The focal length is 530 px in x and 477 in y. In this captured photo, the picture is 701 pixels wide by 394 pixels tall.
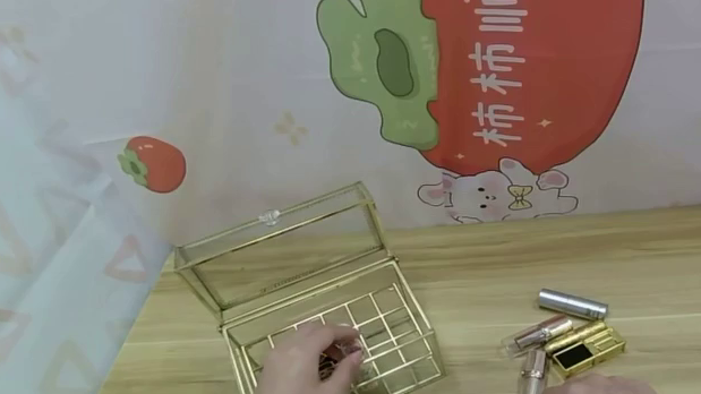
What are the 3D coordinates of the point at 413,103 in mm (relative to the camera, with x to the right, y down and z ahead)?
(68, -111, 572)

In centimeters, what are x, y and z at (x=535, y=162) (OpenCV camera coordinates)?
(21.9, -4.6, 61.3)

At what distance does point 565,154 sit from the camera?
0.594 metres

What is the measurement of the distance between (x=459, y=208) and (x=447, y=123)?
142 millimetres

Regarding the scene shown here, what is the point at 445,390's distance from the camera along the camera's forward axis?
531 mm

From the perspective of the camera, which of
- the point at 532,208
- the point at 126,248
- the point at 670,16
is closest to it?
the point at 670,16

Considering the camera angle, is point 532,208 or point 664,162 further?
point 532,208

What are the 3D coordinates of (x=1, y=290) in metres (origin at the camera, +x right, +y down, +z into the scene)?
(-0.351, 0.108, 0.593)

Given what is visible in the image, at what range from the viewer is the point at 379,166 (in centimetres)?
65.1

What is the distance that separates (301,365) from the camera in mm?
432

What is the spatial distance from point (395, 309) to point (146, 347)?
0.320 metres

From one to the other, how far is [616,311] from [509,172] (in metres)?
0.217

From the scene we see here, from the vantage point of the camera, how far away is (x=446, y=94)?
1.959 ft

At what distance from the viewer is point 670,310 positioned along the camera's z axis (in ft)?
1.732

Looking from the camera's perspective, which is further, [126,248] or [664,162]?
[126,248]

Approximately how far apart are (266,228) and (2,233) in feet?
0.989

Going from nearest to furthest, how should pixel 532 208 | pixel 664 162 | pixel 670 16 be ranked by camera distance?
pixel 670 16, pixel 664 162, pixel 532 208

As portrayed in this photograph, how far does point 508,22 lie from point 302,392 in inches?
16.32

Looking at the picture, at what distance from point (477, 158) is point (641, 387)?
0.336 meters

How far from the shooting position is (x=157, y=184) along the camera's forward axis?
66.0 cm

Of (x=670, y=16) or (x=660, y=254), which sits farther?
(x=660, y=254)

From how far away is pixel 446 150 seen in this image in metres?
0.649

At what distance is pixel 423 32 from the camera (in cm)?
51.1
